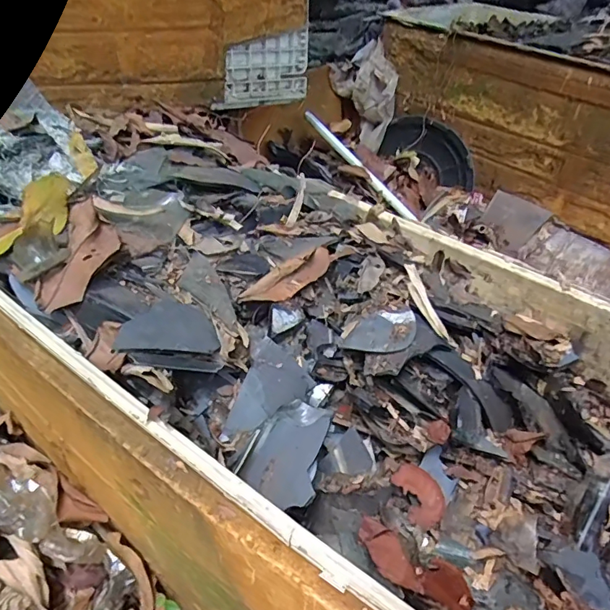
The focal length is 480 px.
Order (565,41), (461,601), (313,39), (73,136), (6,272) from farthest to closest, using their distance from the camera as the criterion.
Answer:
(313,39) → (565,41) → (73,136) → (6,272) → (461,601)

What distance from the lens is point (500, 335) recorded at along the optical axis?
0.679m

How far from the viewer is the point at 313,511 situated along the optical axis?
0.543 meters

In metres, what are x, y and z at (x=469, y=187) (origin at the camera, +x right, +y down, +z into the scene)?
(0.482, -0.343, 1.404)

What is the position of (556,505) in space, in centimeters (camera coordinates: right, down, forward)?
(30.0, 23.9, 57.2)

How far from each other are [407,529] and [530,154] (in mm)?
1087

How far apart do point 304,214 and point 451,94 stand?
824mm

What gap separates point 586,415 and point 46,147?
0.867 m

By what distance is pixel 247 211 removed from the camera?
709mm

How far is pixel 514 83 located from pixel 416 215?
15.95 inches

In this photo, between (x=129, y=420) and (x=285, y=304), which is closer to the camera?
(x=129, y=420)

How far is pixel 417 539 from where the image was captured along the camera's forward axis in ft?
1.796

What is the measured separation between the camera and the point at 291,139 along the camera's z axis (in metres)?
1.412

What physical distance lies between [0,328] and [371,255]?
0.478 meters

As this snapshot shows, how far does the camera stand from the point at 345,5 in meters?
1.580

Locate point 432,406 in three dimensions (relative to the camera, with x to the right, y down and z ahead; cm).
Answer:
(15.7, 12.5, 59.4)

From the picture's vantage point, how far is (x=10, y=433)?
2.278 feet

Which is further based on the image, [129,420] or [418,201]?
[418,201]

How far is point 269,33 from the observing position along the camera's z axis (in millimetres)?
1012

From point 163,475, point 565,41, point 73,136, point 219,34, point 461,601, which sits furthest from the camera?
point 565,41

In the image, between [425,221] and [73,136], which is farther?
[425,221]

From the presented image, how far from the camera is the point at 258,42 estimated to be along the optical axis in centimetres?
101.3

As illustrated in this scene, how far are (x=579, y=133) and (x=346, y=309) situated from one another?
913mm
